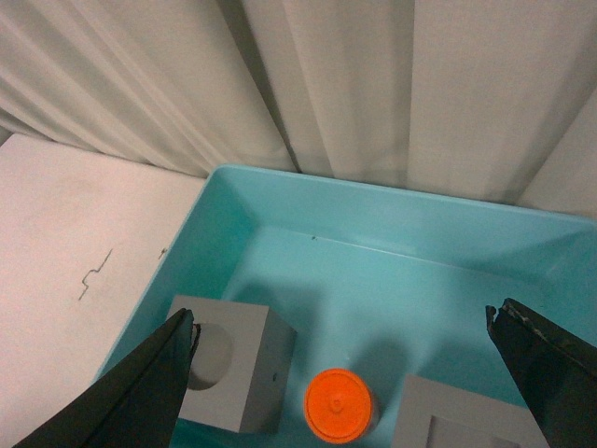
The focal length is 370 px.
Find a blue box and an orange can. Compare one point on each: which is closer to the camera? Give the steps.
Blue box: at (384, 275), depth ≈ 36.2 cm
Orange can: at (340, 408), depth ≈ 24.2 cm
Compare the depths: 24.2 < 36.2
Answer: orange can
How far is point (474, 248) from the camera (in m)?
0.312
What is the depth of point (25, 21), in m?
0.300
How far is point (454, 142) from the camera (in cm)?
23.6
